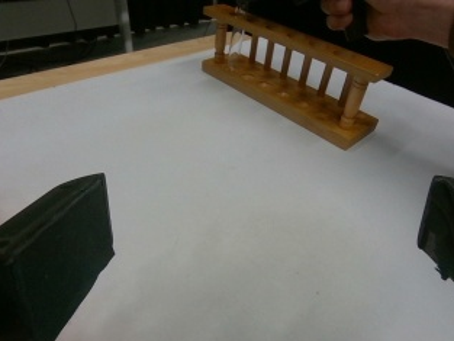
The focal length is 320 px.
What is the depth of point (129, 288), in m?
0.201
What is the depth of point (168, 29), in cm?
237.8
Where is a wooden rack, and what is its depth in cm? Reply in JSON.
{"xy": [331, 118], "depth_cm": 35.7}
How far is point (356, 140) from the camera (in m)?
0.344
